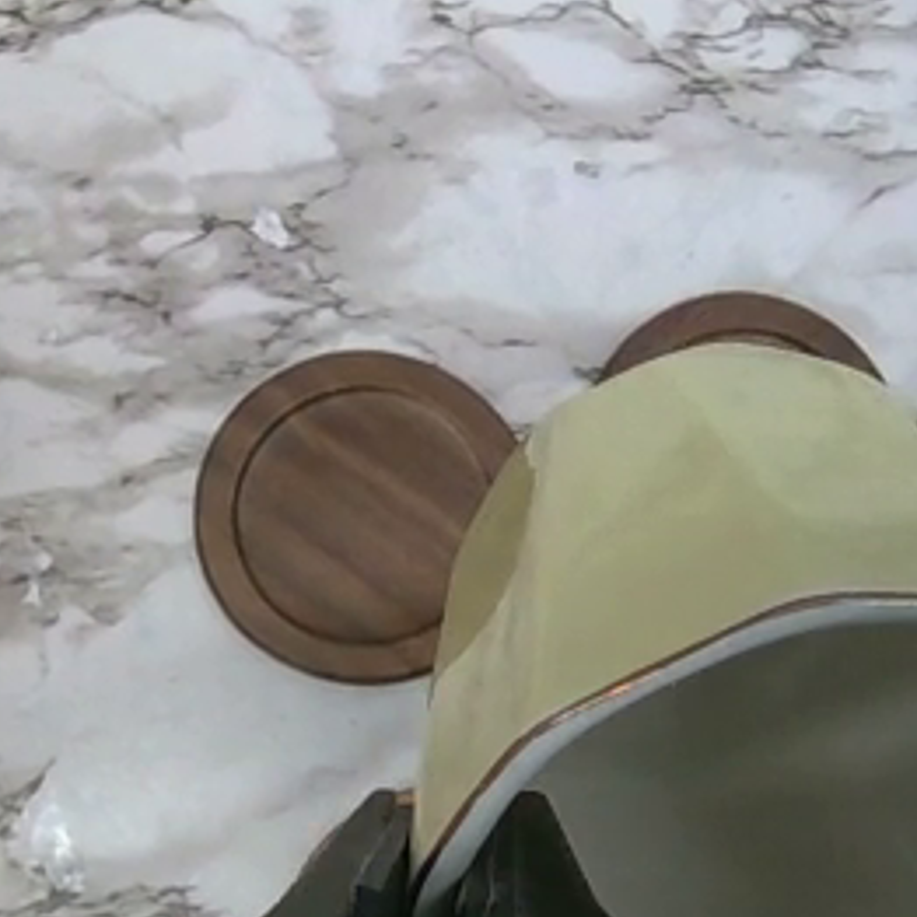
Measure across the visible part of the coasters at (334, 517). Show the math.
Real span: about 8.8 cm
Edges: (280, 659), (397, 355)
Span in the image = sqrt((397 - 280)^2 + (659 - 355)^2) = 326 px
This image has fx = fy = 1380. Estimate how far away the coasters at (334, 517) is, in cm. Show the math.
Distance = focal length * real span / span in the image = 1380 * 8.8 / 326 = 37.3 cm
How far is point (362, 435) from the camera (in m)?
0.368
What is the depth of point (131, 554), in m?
0.364
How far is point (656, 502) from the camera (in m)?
0.144
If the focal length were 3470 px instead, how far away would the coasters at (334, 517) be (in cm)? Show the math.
Distance = focal length * real span / span in the image = 3470 * 8.8 / 326 = 93.7 cm
